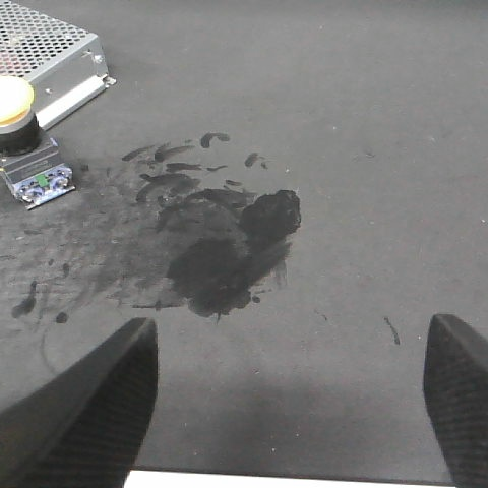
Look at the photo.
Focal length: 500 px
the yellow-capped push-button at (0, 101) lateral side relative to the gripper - left
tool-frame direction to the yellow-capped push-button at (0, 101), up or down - up
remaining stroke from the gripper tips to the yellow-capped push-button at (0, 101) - 0.19 m
